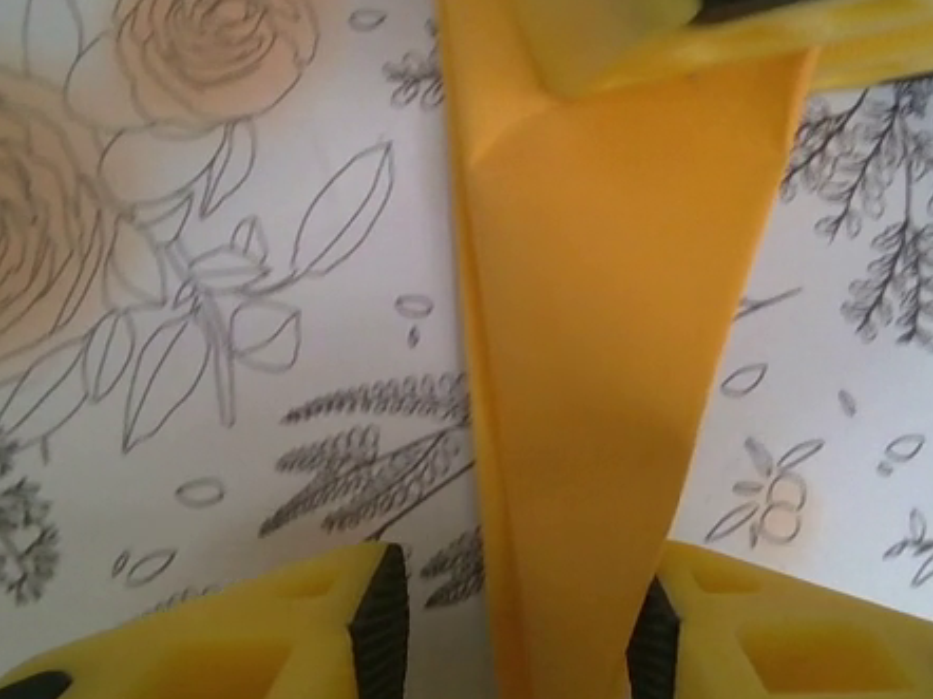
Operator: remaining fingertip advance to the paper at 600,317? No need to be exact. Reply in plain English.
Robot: Around 2 cm to go.
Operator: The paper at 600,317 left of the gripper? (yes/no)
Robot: No
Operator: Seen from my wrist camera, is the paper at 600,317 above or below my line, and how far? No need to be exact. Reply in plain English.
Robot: That's 2 cm up, gripper frame.
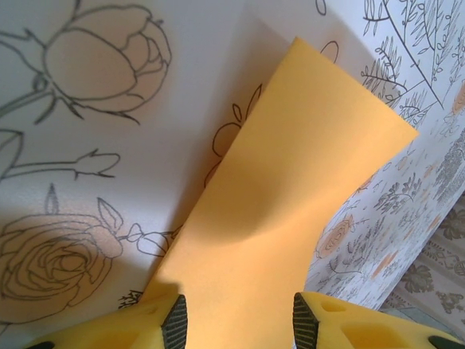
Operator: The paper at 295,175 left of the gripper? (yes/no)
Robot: No
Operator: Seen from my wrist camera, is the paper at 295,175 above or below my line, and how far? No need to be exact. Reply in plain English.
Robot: That's 4 cm up, gripper frame.
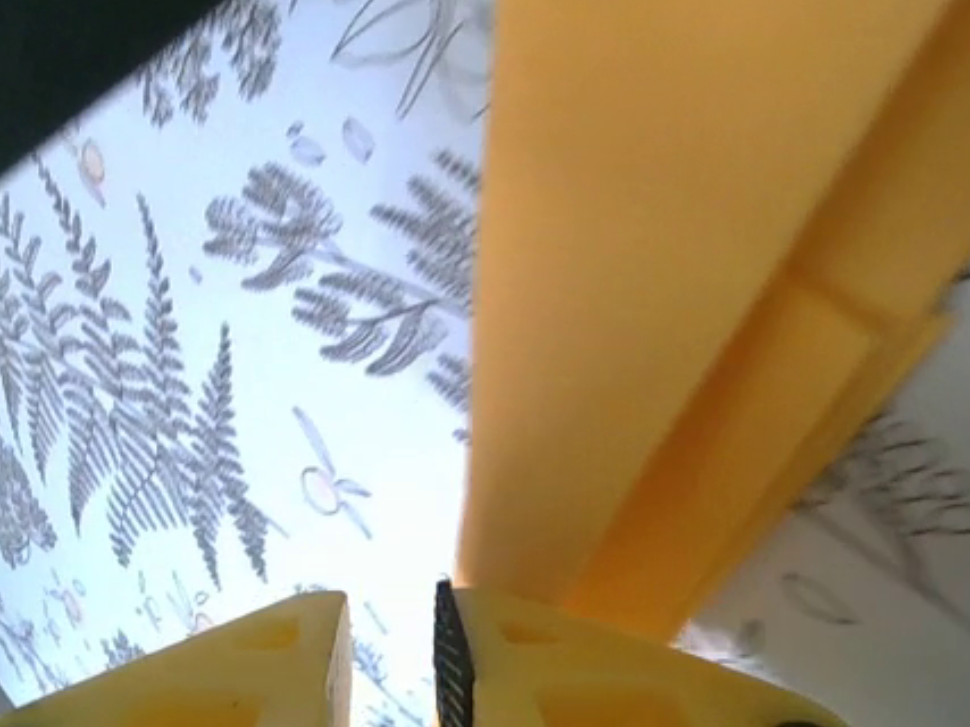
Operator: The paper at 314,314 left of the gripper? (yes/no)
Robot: Yes
